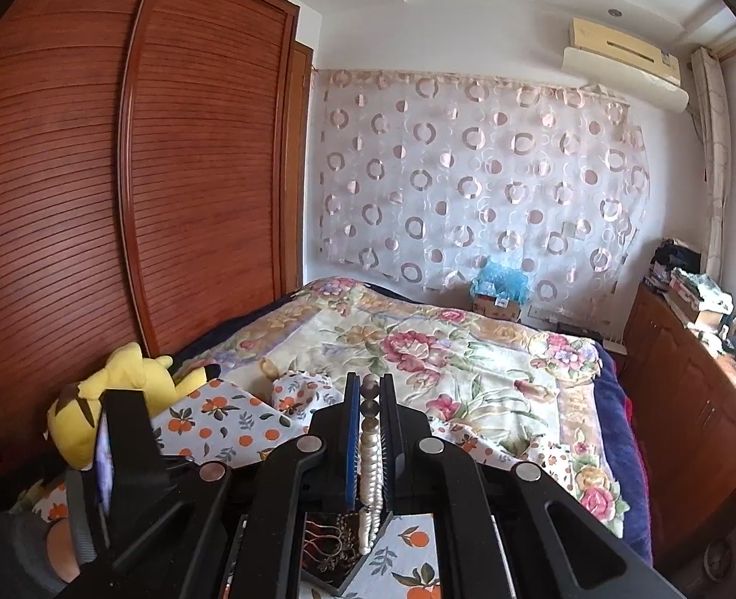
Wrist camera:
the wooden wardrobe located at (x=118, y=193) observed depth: 631 mm
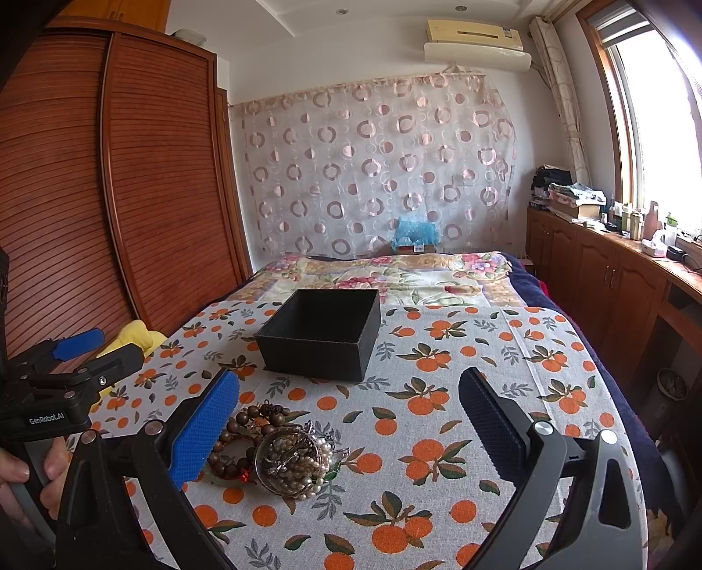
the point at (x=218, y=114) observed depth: 1117 mm
